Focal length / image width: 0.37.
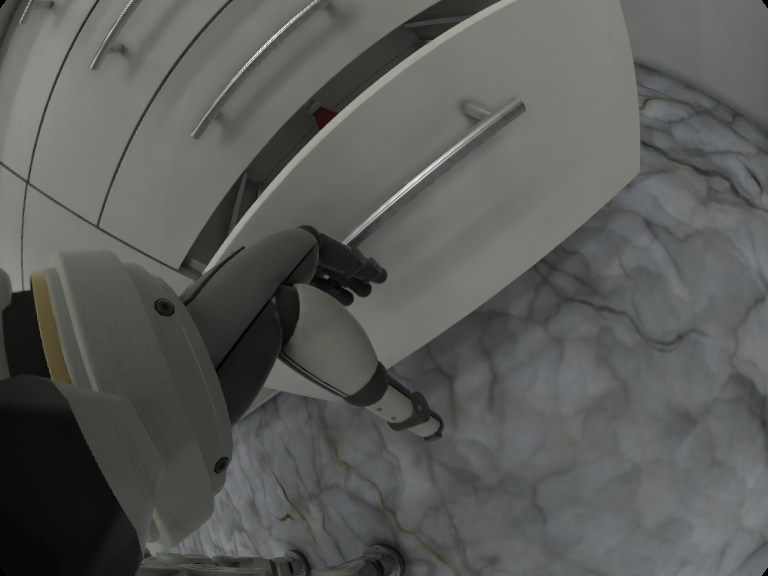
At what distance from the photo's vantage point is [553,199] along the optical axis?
260mm

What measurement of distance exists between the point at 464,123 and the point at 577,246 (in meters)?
0.40

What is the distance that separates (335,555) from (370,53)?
1.15m

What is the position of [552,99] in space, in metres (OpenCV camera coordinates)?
(0.141, -0.158, 0.174)

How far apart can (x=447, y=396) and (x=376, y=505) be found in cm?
27.7

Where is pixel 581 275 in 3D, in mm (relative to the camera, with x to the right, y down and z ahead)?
(346, -22, 420)

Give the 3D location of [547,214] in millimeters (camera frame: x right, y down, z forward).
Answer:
(181, -81, 275)

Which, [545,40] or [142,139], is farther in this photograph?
[142,139]

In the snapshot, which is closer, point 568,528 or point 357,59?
point 568,528

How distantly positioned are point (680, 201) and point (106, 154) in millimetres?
892

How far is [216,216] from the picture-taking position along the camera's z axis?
1.515 feet

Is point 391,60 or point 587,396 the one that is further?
point 391,60

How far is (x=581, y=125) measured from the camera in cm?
19.8

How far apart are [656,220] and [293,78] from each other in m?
0.61

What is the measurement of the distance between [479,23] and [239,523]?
1268 millimetres

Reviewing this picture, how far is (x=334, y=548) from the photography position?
46.0cm

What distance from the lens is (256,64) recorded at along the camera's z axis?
178 millimetres

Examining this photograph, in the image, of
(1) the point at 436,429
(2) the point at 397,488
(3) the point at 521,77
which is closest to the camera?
(1) the point at 436,429

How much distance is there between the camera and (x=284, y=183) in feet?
0.58

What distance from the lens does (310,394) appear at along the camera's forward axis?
1.329 ft

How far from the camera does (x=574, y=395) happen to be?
1.164 feet

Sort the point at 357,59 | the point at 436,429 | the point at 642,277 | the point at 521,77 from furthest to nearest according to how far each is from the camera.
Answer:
the point at 357,59 → the point at 642,277 → the point at 521,77 → the point at 436,429

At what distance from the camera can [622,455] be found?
10.39 inches
